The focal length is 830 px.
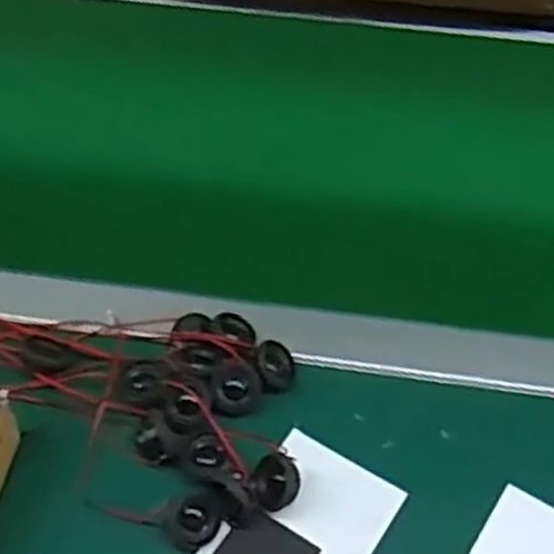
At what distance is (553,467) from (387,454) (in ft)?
0.334

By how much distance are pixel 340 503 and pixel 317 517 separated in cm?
1.6

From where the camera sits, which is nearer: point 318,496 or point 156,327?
point 318,496

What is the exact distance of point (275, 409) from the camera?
1.766 ft

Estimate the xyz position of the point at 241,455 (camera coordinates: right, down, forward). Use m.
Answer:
(-0.020, 0.104, 0.501)

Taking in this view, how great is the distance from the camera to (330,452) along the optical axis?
51.7 centimetres

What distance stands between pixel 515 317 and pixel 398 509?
3.395 ft

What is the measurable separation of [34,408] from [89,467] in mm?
55

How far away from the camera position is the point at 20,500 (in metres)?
0.517

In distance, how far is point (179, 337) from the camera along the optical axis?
1.877 ft

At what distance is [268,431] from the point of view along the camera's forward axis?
526 mm

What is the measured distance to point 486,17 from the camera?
0.882 meters

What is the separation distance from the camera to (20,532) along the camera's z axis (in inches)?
19.93

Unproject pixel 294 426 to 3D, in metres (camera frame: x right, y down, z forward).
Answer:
(0.011, 0.093, 0.532)

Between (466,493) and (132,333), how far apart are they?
0.242 meters

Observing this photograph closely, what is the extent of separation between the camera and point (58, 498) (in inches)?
20.54

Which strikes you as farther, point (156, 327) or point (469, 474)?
point (156, 327)

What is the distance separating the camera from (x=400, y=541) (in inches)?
18.86

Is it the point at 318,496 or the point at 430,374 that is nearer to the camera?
the point at 318,496

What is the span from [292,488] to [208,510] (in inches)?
1.90

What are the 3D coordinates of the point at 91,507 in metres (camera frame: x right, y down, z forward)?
(-0.109, 0.136, 0.518)
